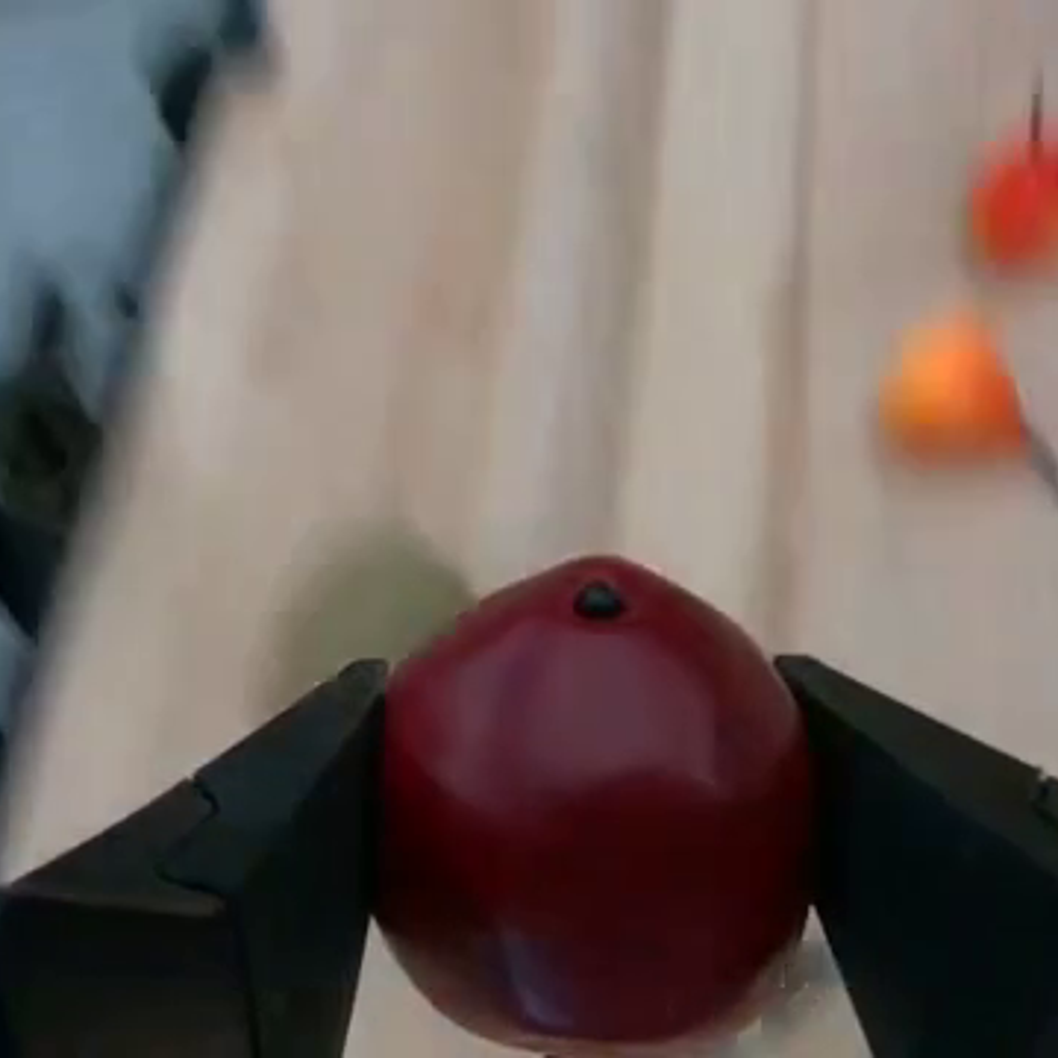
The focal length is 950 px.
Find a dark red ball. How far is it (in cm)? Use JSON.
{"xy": [592, 900], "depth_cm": 7.9}
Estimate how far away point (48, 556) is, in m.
0.331
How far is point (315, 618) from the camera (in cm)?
23.7
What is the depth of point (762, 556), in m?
0.252
